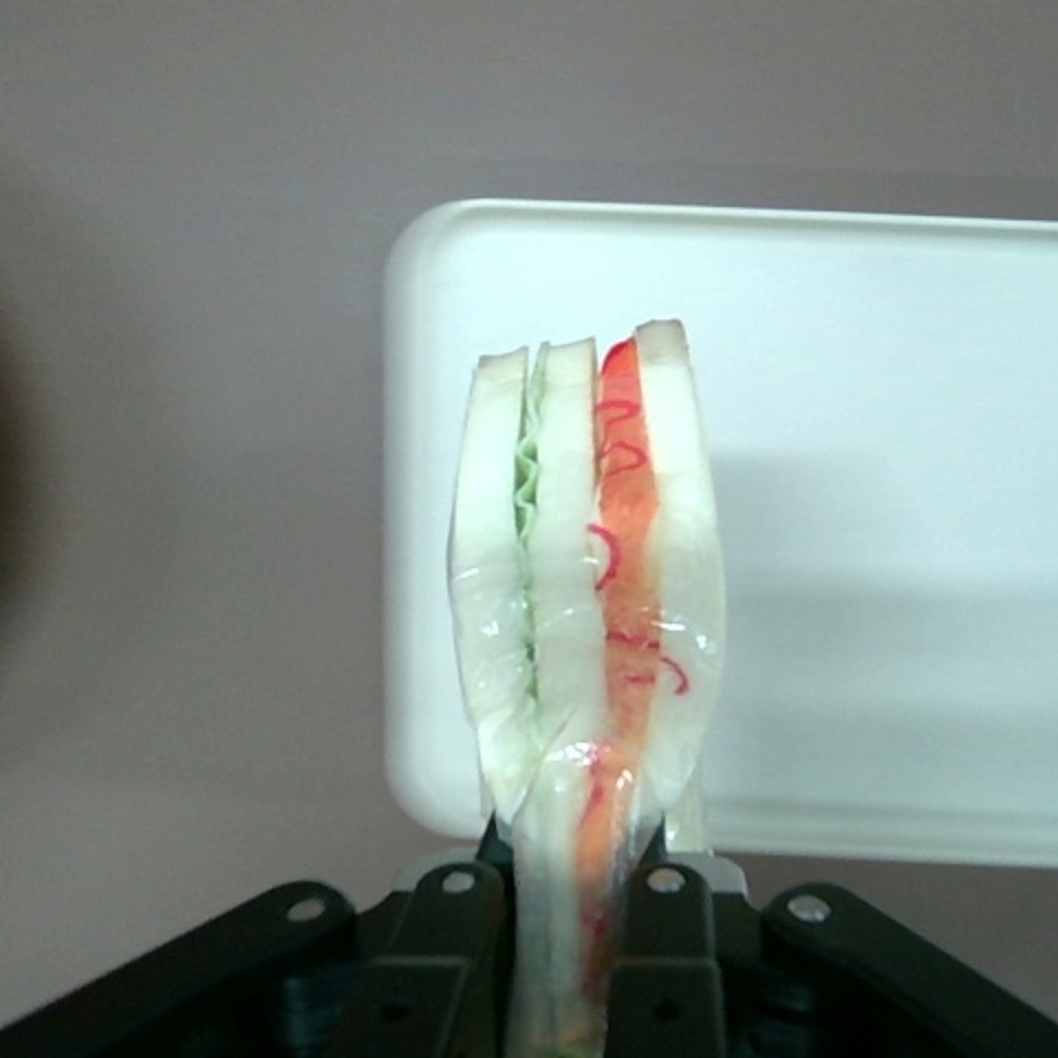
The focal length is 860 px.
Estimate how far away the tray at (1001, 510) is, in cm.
36.3
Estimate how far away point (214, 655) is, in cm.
37.5
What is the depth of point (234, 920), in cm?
10.8
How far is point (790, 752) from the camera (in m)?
0.370
